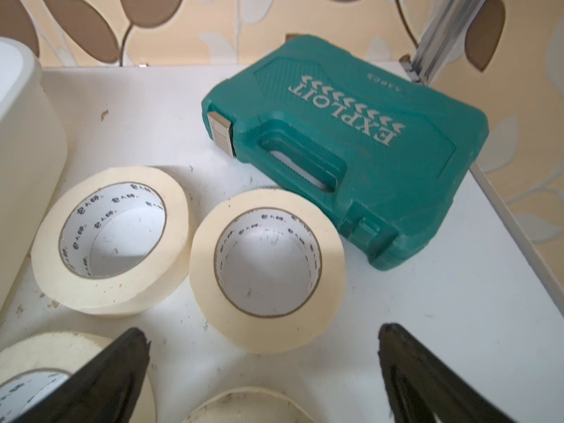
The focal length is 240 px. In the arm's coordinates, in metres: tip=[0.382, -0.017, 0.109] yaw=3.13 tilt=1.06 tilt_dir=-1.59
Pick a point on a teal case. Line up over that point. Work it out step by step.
Teal case: at (348, 106)
Spot straight below the gripper: (261, 362)
Gap right in the picture: about 0.087 m
Gap up in the picture: about 0.205 m
Picture right, in the arm's axes = (cos(yaw), sin(yaw)) = (cos(3.13), sin(3.13)) = (-1.000, 0.012)
Picture up, in the arm's axes = (-sin(yaw), cos(yaw)) = (-0.012, -1.000)
Move = gap right * picture right + gap up * picture up = 0.087 * (-1.000, 0.012) + 0.205 * (-0.012, -1.000) = (-0.089, -0.204) m
Goal = tip + move = (0.382, -0.017) + (-0.089, -0.204) = (0.293, -0.221) m
Length of the move = sqrt((-0.089)^2 + (-0.204)^2) = 0.223 m
Lined up already (within 0.02 m)? 0.223 >= 0.02, so no
